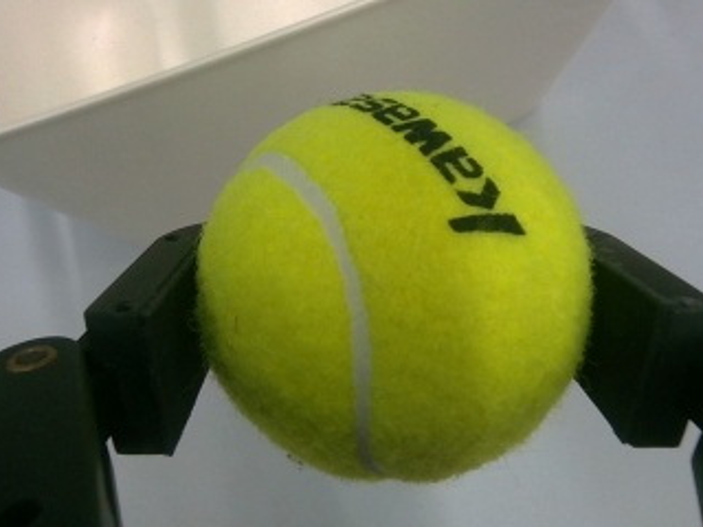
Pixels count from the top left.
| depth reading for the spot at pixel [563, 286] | 7.3 cm |
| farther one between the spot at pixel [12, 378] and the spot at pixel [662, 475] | the spot at pixel [662, 475] |
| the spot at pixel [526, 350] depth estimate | 6.8 cm |
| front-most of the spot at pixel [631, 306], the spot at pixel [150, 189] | the spot at pixel [631, 306] |
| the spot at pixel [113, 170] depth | 15.2 cm |
